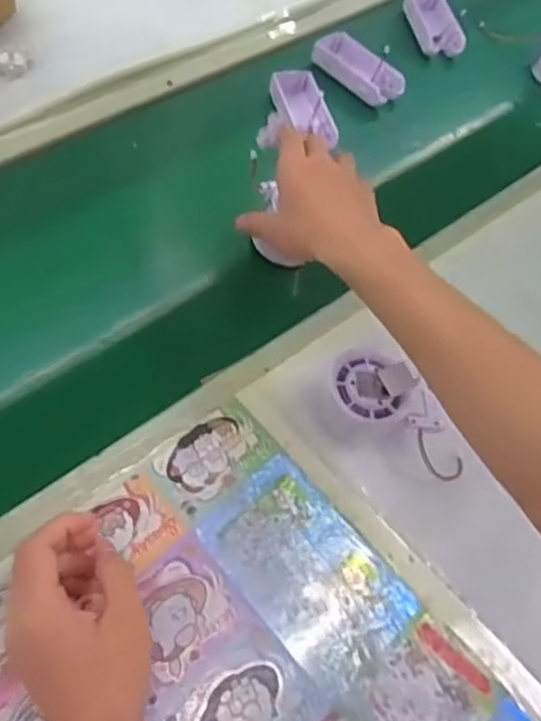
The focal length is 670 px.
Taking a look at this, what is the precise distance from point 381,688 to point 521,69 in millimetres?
717

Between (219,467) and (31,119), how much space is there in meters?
0.40

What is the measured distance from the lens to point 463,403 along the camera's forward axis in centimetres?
41.7

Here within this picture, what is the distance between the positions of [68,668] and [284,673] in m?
0.15

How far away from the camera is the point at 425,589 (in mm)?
498

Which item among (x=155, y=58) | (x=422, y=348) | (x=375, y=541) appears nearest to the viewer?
(x=422, y=348)

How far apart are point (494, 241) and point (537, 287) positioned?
56mm

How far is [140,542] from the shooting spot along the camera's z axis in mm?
463

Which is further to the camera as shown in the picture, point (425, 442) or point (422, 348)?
point (425, 442)

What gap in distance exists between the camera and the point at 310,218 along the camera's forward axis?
1.565 feet

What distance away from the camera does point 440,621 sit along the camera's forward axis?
488mm

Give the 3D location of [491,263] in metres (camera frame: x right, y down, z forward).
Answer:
(0.196, -0.094, 0.646)

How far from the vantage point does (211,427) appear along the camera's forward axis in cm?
50.9

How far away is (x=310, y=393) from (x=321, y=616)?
15.6 centimetres

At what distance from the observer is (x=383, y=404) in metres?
0.49

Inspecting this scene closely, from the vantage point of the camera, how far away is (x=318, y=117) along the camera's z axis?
701mm

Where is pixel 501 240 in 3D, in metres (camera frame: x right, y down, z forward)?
(0.208, -0.117, 0.653)

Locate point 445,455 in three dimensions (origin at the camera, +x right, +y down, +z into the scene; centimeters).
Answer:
(12.1, 6.4, 52.6)

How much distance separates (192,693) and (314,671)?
7.8cm

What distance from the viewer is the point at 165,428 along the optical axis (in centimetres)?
51.2

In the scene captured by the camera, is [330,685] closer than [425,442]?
Yes

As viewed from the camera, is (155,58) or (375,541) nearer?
(375,541)

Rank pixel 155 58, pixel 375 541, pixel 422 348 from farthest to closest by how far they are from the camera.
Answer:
1. pixel 155 58
2. pixel 375 541
3. pixel 422 348
